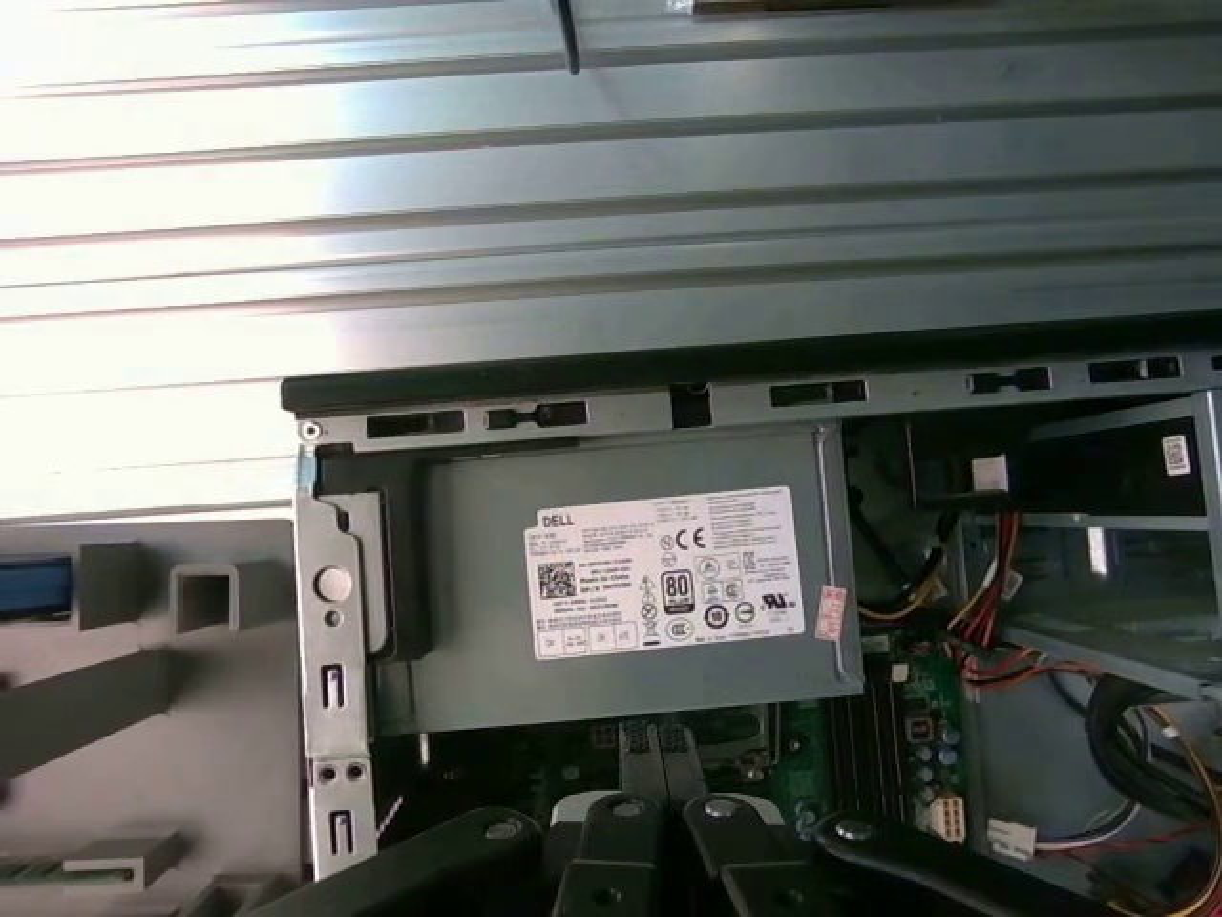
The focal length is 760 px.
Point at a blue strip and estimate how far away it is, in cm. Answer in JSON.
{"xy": [39, 591], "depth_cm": 30.8}
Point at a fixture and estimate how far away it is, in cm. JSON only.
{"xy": [86, 711], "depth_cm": 30.1}
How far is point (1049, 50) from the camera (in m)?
0.40
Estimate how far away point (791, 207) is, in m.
0.39
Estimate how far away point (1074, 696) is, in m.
0.37
